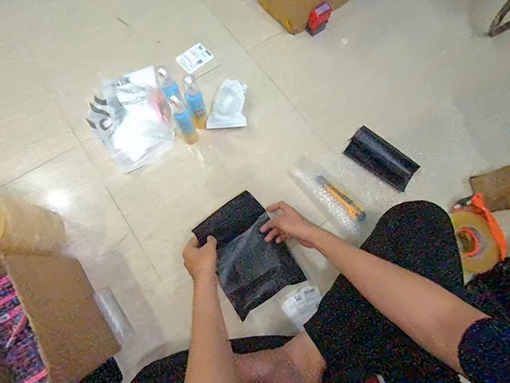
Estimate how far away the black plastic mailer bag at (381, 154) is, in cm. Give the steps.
Edge pixels: (350, 138), (410, 178)
True size ≈ 20.9 cm
Size in the image = sqrt((410 - 350)^2 + (178 - 138)^2) = 72 px
Focal length ≈ 270 px
Distance from the camera = focal length * true size / size in the image = 270 * 20.9 / 72 = 78.4 cm
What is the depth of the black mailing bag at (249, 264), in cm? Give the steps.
Edge pixels: (218, 209), (272, 296)
True size ≈ 26.1 cm
Size in the image = sqrt((272 - 218)^2 + (296 - 209)^2) = 102 px
Distance from the camera = focal length * true size / size in the image = 270 * 26.1 / 102 = 69.1 cm
